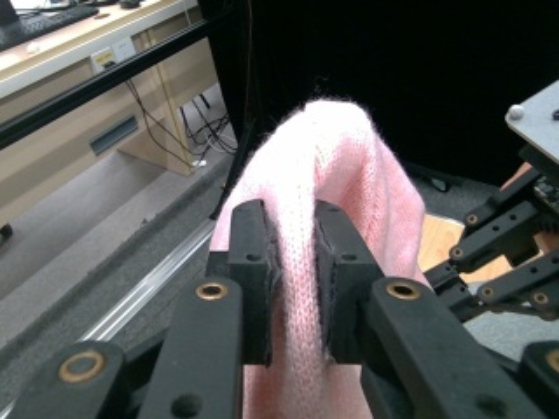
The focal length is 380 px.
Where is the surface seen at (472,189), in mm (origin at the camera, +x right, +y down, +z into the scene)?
(718, -75, 1480)

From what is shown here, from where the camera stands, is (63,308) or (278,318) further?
(63,308)

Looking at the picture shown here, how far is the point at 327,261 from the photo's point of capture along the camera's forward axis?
0.085 metres

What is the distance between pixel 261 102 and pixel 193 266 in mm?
661

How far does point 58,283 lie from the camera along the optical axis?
133.6 cm

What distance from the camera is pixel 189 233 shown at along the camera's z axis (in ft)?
4.825

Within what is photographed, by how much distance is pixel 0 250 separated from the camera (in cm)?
148.9

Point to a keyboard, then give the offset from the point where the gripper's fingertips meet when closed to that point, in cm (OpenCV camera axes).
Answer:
(23, 30), offset (-84.2, -59.9, 105.8)

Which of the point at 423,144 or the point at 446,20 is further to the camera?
the point at 423,144

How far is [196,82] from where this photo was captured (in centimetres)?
163.9

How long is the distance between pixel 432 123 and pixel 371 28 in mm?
386

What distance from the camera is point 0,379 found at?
1.081 metres

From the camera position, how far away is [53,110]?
2.708 feet

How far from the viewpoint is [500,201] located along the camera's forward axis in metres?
0.218

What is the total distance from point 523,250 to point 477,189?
4.560 ft

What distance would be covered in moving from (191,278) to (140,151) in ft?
2.738

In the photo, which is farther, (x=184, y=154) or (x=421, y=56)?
(x=184, y=154)

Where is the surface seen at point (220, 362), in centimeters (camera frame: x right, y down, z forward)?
(-0.9, 2.2, 5.4)
